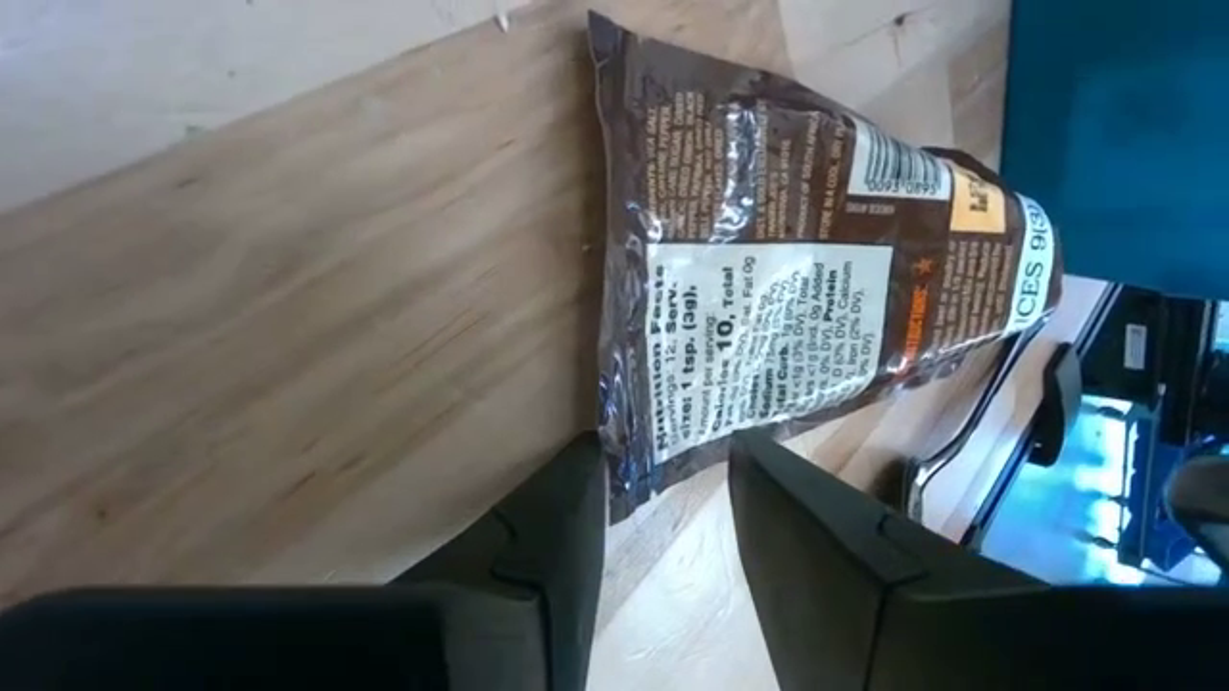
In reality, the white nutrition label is 4.0 cm wide.
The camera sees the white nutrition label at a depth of 12.8 cm.
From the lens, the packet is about 13.2 cm away.
